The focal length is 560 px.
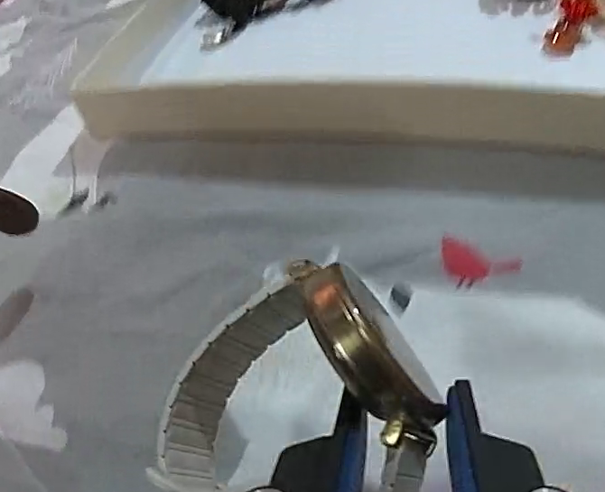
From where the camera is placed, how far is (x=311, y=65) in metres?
0.298

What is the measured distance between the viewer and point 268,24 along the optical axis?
340 mm

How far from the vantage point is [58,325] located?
22.3 cm

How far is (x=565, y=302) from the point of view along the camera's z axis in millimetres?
174

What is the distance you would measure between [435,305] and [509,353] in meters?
0.031

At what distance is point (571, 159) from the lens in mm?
214

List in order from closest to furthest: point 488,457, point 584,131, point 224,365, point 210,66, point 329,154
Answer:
point 488,457
point 224,365
point 584,131
point 329,154
point 210,66

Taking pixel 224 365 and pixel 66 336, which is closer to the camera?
pixel 224 365

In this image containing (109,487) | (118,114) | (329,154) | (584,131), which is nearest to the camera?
(109,487)

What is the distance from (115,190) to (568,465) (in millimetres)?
233

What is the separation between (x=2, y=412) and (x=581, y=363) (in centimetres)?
22.2

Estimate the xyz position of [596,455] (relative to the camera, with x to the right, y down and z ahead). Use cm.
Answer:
(8.5, 6.3, 14.0)

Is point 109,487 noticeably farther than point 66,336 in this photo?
No

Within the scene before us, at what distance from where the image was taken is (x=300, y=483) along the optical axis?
0.084 meters

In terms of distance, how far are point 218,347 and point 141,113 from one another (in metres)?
0.177

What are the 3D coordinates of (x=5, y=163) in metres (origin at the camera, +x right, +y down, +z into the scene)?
(-0.191, -0.051, 0.317)

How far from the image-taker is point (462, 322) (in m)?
0.180

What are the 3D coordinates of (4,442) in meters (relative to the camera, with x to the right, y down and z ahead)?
(-0.123, 0.077, 0.192)

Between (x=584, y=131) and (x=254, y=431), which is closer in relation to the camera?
(x=254, y=431)

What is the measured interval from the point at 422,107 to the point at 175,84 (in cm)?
11.6

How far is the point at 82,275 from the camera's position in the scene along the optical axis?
237 mm

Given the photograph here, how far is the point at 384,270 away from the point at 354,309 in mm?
97

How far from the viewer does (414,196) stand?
22.0cm
